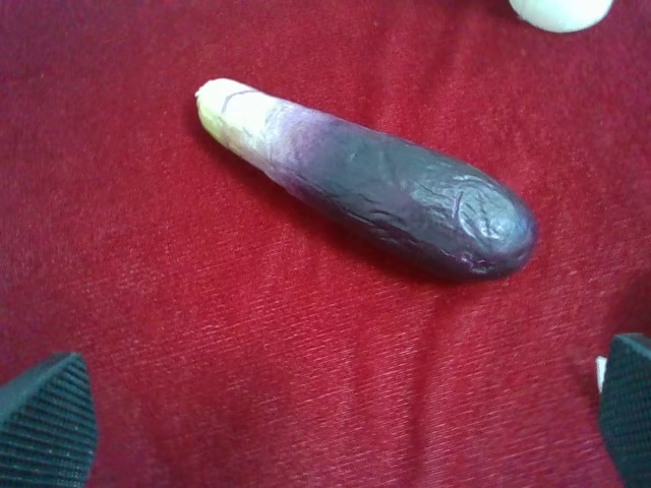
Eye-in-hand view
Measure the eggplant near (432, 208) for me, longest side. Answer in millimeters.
156
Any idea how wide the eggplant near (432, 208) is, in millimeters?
37
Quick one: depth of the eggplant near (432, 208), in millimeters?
219
